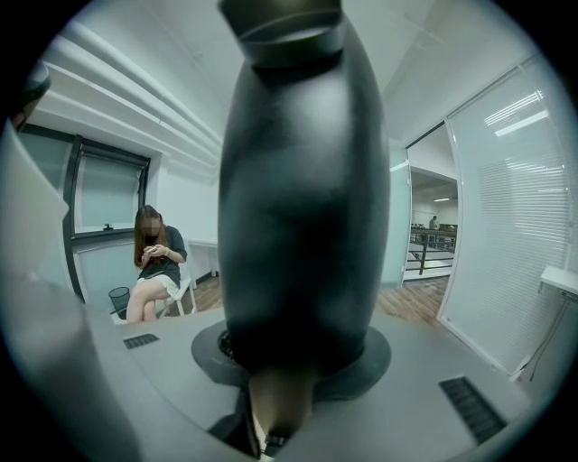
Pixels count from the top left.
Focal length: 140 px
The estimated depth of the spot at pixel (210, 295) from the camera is 1.68 meters.
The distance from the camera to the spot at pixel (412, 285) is 1.93 meters.
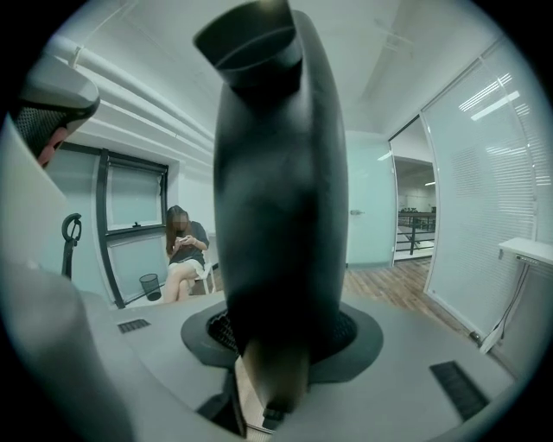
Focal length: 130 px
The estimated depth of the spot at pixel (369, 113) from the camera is 1.82 meters.
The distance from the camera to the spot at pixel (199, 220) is 1.95 meters.
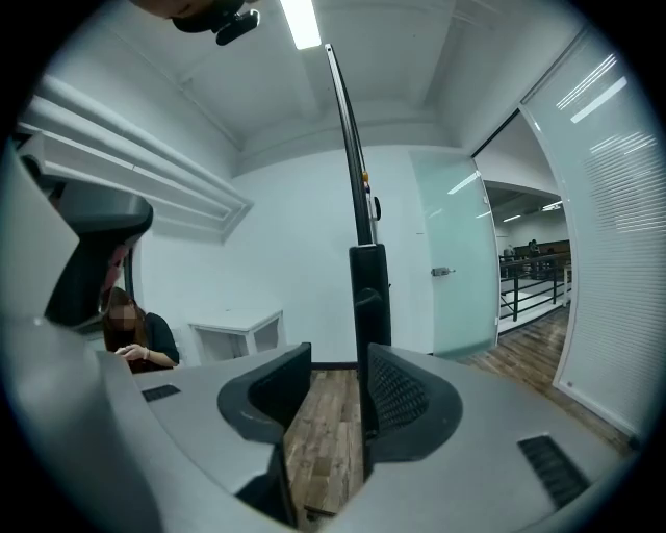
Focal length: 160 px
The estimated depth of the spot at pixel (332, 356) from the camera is 1.64 meters.
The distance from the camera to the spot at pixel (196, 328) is 1.28 meters.
